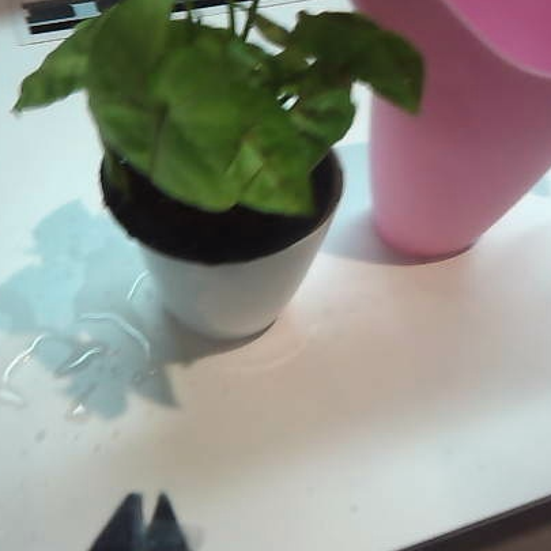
Query: How far above or below the gripper's pointing line is the plant in the wrist camera image in cm? A rough figure will do.
Result: 2 centimeters up
Query: would 6 centimeters of forward travel leave the gripper short of the plant
Result: yep
